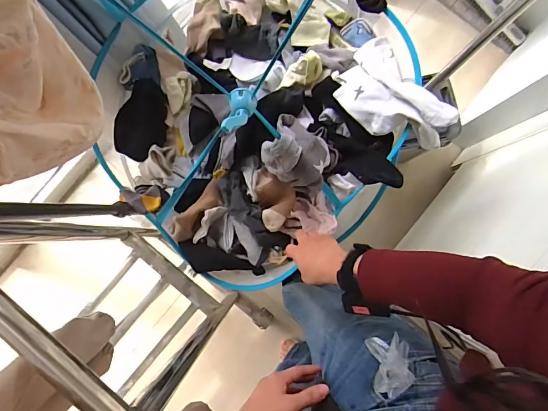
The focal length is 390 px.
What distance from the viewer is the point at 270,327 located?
130.7 cm

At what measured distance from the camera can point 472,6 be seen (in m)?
1.424

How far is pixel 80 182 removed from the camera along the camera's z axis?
1384 millimetres

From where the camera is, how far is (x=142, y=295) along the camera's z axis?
3.055 feet

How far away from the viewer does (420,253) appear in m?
0.429

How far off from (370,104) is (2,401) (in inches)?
25.17

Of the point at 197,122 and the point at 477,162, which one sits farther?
the point at 477,162

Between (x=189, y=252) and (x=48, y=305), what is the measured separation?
2.981ft

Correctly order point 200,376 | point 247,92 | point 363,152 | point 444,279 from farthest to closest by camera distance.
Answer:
point 200,376, point 363,152, point 247,92, point 444,279

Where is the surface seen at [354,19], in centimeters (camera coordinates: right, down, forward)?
(15.5, -36.1, 76.0)

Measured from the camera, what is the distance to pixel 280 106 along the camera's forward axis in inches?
28.45

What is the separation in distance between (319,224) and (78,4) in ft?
1.832

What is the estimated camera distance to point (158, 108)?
0.830 meters

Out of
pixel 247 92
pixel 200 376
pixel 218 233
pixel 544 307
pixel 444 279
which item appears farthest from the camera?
pixel 200 376

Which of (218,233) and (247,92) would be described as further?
(218,233)

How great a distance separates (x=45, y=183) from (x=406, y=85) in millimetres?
1195

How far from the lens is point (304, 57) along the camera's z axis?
2.348 feet

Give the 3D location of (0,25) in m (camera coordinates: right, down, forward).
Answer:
(-0.143, -0.094, 0.204)

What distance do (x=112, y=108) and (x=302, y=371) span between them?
0.678 meters

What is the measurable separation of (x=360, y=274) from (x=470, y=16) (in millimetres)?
1367

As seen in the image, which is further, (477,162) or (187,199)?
(477,162)

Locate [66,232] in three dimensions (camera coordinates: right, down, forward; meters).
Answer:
(-0.506, 0.065, 0.952)

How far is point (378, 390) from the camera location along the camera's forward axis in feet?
1.414
